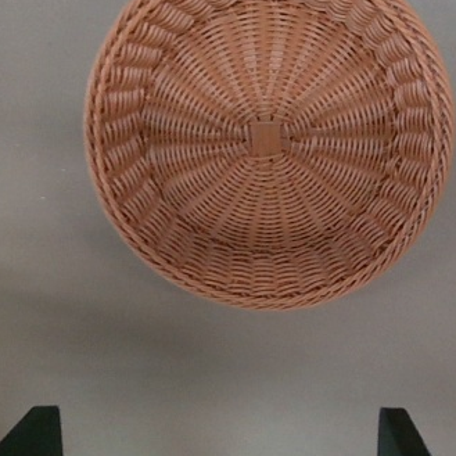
Getting the TCP in line with the basket at pixel (268, 125) takes 1.7 centimetres to the right and 10.2 centimetres up.
To be level with the basket at pixel (268, 125), the gripper must still advance 31.9 centimetres.
